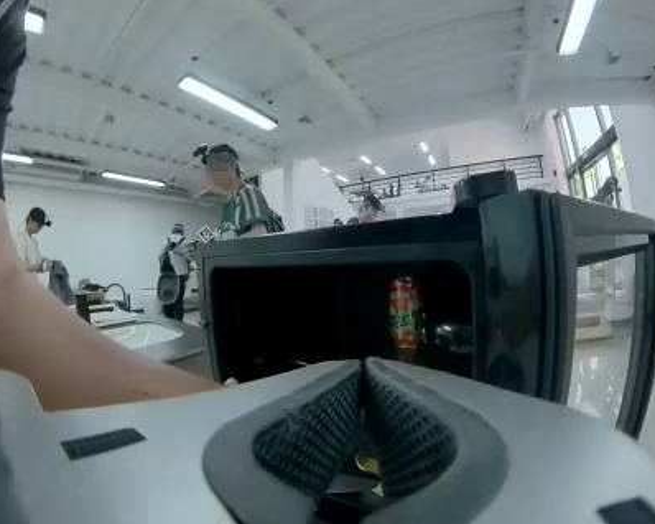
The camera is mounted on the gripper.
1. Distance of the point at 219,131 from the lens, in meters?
around 3.244 m
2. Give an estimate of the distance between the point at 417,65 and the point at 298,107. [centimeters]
around 156.6 cm
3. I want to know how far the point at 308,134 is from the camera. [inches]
around 140.3 in
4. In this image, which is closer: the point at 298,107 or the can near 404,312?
the can near 404,312
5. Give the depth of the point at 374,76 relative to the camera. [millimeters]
around 2234 mm
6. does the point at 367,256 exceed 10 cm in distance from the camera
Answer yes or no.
yes
